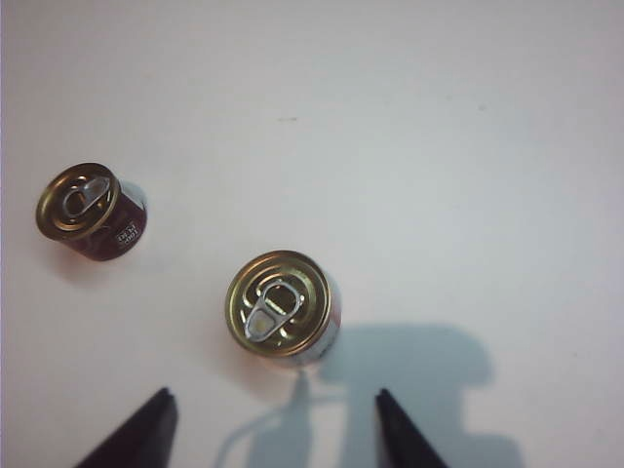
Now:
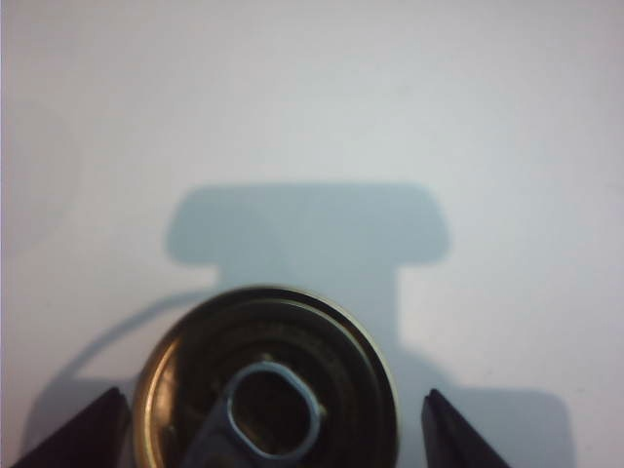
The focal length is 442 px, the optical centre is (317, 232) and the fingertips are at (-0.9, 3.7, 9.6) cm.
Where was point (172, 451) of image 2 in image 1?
[241, 322]
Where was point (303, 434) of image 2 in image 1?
[293, 307]
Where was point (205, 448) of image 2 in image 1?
[254, 316]
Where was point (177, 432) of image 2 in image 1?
[244, 315]
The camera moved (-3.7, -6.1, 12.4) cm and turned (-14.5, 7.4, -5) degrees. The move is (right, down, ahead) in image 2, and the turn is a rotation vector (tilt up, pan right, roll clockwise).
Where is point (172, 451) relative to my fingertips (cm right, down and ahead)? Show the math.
In image 1: (241, 322)
Lens distortion: small
Without the rotation = (241, 322) rotated by (14.5, -7.4, 5) degrees = (179, 200)
Disparity in y = 200 - 451 = -251 px
Pixels from centre = 200 - 232 = -32 px
Depth = (focal length * move down - pixels from centre * move ahead) / disparity = (442 * (-6.1) - (-32) * 12.4) / (-251) = (-2696.2 - (-396.8)) / (-251) = -2299.4 / (-251) = 9.2 cm
Right of the camera = (x - centre x) * depth / focal length = (172 - 317) * 9.2 / 442 = -3.0 cm
Down from the camera = (y - centre y) * depth / focal length = (451 - 232) * 9.2 / 442 = 4.6 cm
From the fingertips = (right, down, depth) - fingertips = (-3.0, 4.6, 9.2) - (-0.9, 3.7, 9.6) = (-2.1, 0.9, -0.4) cm
Is that point where the fingertips would close? maybe
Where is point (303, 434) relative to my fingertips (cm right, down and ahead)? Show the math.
In image 1: (293, 307)
Lens distortion: small
Without the rotation = (293, 307) rotated by (14.5, -7.4, 5) degrees = (234, 190)
Disparity in y = 190 - 434 = -244 px
Pixels from centre = 190 - 232 = -42 px
Depth = (focal length * move down - pixels from centre * move ahead) / disparity = (442 * (-6.1) - (-42) * 12.4) / (-244) = (-2696.2 - (-520.8)) / (-244) = -2175.4 / (-244) = 8.9 cm
Right of the camera = (x - centre x) * depth / focal length = (303 - 317) * 8.9 / 442 = -0.3 cm
Down from the camera = (y - centre y) * depth / focal length = (434 - 232) * 8.9 / 442 = 4.1 cm
From the fingertips = (right, down, depth) - fingertips = (-0.3, 4.1, 8.9) - (-0.9, 3.7, 9.6) = (0.6, 0.4, -0.7) cm
Is that point where the fingertips would close? yes
